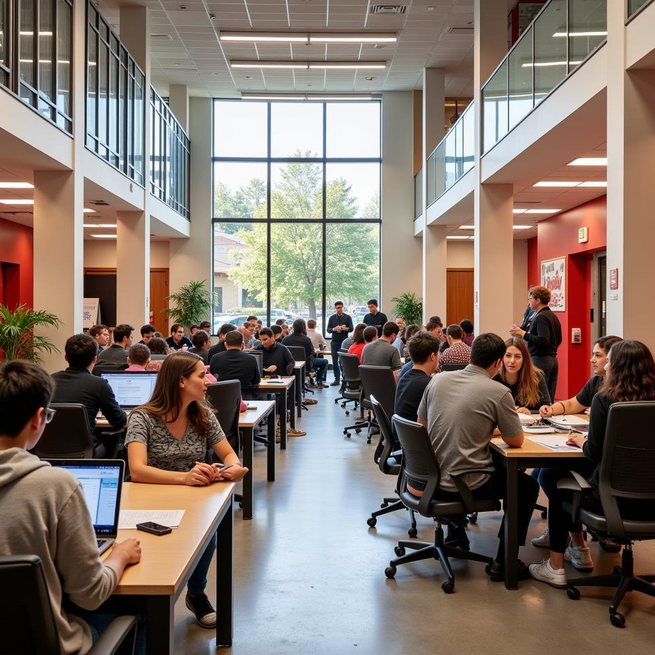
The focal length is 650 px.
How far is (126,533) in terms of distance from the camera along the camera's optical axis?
2.17m

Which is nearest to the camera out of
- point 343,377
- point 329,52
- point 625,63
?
point 625,63

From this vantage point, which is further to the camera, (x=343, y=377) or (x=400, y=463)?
(x=343, y=377)

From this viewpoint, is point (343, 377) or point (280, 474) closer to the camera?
point (280, 474)

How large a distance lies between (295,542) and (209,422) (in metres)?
1.54

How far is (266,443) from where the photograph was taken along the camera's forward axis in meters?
5.84

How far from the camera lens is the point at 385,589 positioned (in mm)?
3527

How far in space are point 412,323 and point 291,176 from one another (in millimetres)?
4919

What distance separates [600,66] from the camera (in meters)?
5.47

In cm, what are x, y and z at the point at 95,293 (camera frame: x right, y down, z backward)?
(-591, -87, -1653)

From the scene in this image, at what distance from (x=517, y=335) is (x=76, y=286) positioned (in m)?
5.39

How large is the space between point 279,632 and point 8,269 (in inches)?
504

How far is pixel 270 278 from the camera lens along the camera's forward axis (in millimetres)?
16288

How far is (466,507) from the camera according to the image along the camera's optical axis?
3.46 metres

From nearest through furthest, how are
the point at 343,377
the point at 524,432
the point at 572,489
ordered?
the point at 572,489 < the point at 524,432 < the point at 343,377

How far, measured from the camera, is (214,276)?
16187 mm

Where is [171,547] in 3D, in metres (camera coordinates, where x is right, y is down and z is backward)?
(-0.49, 0.69, -2.02)

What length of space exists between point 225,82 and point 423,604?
13.7 metres

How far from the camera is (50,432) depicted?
389 centimetres

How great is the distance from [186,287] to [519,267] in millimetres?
8021

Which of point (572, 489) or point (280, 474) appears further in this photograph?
point (280, 474)

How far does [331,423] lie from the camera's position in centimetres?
903

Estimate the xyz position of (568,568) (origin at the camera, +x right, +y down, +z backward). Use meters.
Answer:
(1.43, 1.43, -3.81)
